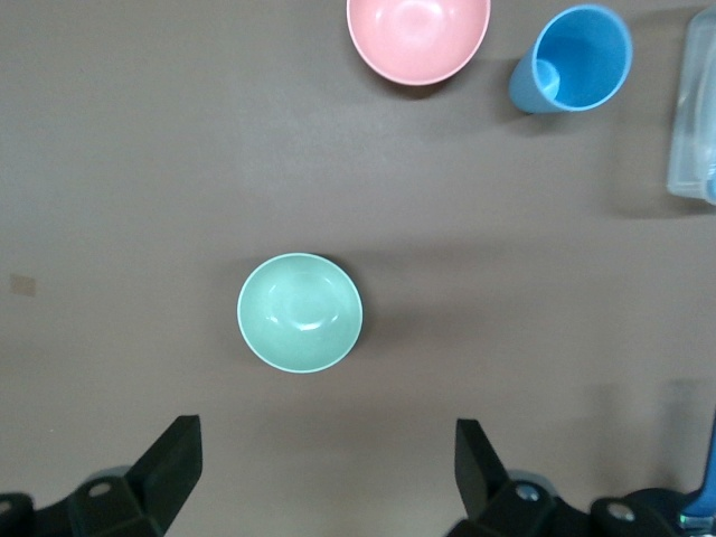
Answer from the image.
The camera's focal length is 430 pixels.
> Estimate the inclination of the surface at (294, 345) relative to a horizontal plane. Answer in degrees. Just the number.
54
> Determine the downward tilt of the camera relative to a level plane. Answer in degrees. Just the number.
78
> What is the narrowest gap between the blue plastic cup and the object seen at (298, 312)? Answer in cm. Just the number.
25.1
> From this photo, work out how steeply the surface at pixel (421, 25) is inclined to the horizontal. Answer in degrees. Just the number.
4
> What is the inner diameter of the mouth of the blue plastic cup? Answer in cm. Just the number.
7.5
